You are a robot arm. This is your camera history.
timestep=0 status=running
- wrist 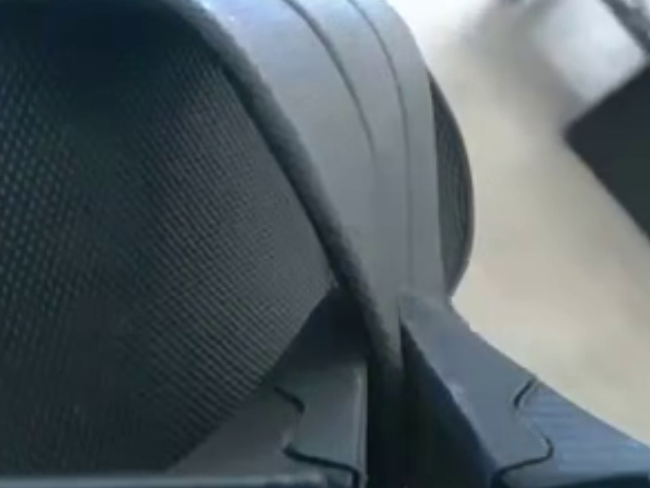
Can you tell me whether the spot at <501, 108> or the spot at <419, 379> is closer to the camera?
the spot at <419, 379>
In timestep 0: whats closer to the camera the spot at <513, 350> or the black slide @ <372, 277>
the black slide @ <372, 277>
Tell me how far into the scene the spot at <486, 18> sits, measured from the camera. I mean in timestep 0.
3.08 m
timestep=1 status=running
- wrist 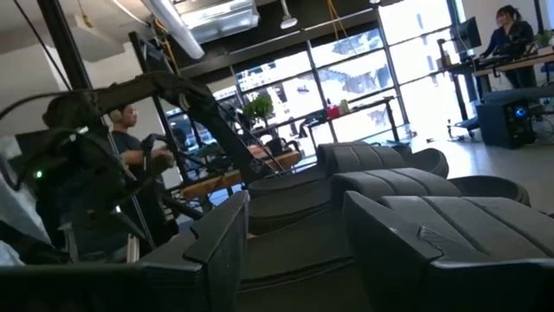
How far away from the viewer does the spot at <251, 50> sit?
4.10 m
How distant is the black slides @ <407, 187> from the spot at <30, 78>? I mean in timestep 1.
4.31 m
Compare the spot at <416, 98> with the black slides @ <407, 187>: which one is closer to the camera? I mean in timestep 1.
the black slides @ <407, 187>
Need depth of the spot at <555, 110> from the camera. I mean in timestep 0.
3.01 m
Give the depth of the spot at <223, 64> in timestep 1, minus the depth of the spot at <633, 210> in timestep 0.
1.28 m
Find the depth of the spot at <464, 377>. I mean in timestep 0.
0.08 m
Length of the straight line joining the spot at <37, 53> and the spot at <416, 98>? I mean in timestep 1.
4.79 m
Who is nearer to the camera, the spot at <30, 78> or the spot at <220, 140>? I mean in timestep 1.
the spot at <220, 140>
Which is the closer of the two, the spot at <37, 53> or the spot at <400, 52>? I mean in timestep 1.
the spot at <37, 53>
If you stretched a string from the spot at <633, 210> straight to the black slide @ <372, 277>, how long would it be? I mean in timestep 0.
3.03 m
